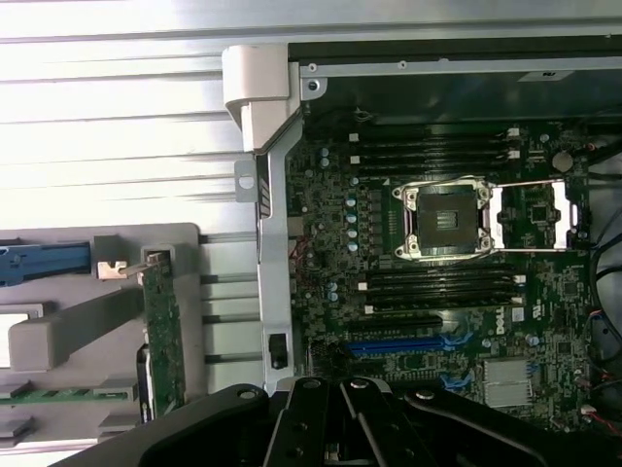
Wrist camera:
Measured in 3D, the distance from the point at <434, 382> to the point at <525, 242> is 16.0 cm.
The point at <434, 382> lies at roughly 36.7 cm from the camera.
The picture puts the point at <599, 305> at a depth of 36.3 cm.
Measured from the camera, the point at <57, 72> is 36.8 cm away.
In camera coordinates, the point at <67, 332> has a depth of 25.0 cm.
The distance from the camera to the point at <525, 242> is 36.5 cm.
From the viewpoint of this photo, the point at <613, 209> is 37.3 cm away.
Measured from the camera, the point at <268, 238> is 22.1 cm away.
